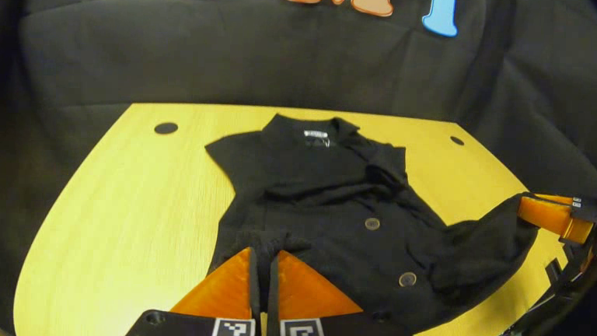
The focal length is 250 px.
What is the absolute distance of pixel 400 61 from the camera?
622 mm

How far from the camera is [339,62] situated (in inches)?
24.22

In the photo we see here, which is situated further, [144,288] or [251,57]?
[251,57]

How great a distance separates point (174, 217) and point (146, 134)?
24.6 cm

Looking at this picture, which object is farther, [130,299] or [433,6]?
[433,6]

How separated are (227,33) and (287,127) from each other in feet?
1.050

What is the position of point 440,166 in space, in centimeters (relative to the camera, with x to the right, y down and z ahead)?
(33.7, 0.5, 51.7)

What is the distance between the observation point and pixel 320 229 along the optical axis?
30.1 centimetres

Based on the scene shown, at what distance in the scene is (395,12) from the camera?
518 mm

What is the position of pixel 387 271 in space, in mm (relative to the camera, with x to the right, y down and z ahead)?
(106, 137, 252)

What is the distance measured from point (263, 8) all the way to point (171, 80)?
1.061 ft

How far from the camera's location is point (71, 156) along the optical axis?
550 mm

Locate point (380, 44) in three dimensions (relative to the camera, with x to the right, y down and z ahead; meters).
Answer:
(0.242, -0.380, 0.584)

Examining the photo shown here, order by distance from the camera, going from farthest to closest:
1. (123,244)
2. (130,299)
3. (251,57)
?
(251,57)
(123,244)
(130,299)

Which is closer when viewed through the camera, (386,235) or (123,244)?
(123,244)

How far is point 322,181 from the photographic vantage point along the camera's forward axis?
34.8 centimetres

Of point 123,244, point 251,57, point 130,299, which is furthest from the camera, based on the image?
point 251,57

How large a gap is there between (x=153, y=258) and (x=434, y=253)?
33.8 cm

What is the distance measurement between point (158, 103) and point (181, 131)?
0.194m

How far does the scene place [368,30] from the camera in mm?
554

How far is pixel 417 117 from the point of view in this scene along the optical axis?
764mm

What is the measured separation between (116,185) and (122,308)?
214 millimetres

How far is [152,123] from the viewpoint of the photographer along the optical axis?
45.9 centimetres
